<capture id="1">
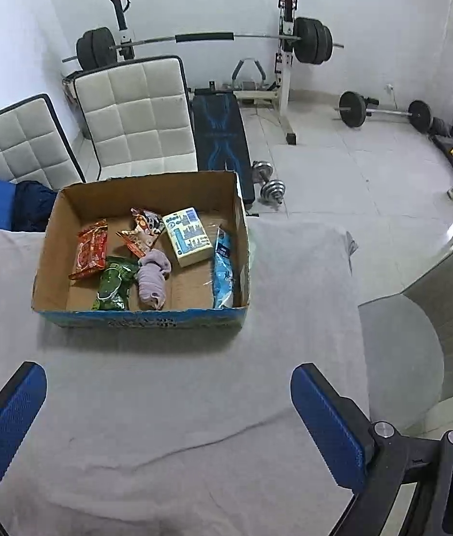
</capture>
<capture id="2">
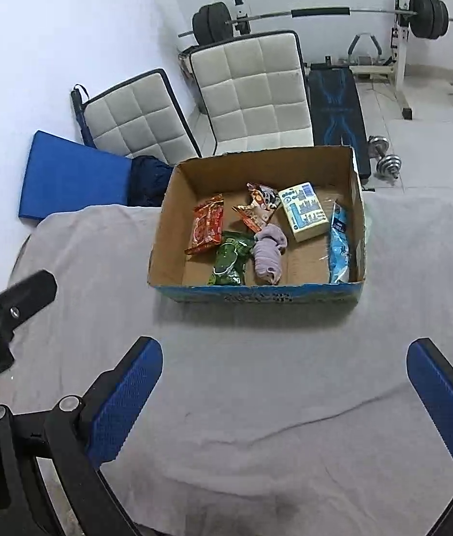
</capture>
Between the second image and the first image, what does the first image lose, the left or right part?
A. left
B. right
A
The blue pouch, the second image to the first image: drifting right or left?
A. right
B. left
B
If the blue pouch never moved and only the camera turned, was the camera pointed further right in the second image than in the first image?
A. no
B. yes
A
